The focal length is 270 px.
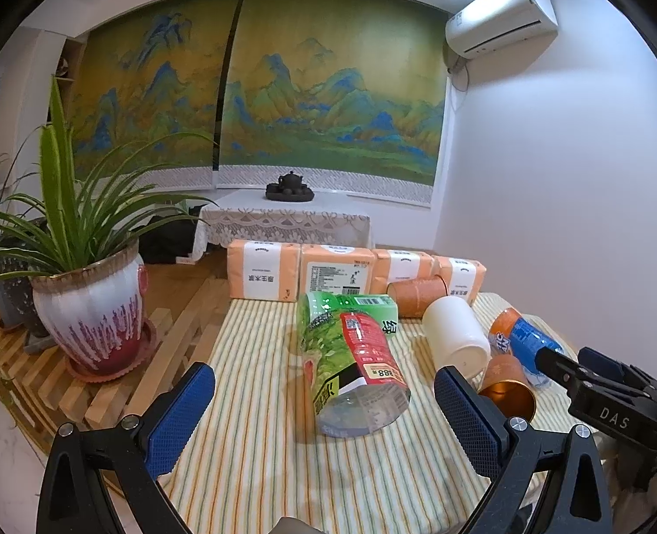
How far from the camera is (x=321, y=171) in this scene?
1703 mm

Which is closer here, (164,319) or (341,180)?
(164,319)

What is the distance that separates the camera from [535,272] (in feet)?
3.132

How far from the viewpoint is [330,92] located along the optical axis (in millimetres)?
1485

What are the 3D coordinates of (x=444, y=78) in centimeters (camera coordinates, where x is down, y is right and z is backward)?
(-138.5, 83.2, -145.4)

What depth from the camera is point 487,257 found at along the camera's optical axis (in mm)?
1330

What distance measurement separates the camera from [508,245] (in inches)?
45.51

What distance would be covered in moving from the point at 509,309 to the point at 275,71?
1.813 metres

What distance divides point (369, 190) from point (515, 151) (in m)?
1.008

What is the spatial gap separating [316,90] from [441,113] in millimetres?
890

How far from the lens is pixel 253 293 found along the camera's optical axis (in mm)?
411

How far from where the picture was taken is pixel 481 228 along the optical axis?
4.574 feet

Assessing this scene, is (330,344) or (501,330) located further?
(501,330)

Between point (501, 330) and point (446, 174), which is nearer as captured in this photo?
point (501, 330)

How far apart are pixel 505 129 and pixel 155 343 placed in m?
1.696

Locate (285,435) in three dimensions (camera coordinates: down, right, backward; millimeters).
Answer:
(149, -39, -202)

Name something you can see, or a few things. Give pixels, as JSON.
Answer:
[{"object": "potted plant", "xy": [87, 302]}]

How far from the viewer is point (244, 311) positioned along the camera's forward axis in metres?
0.383
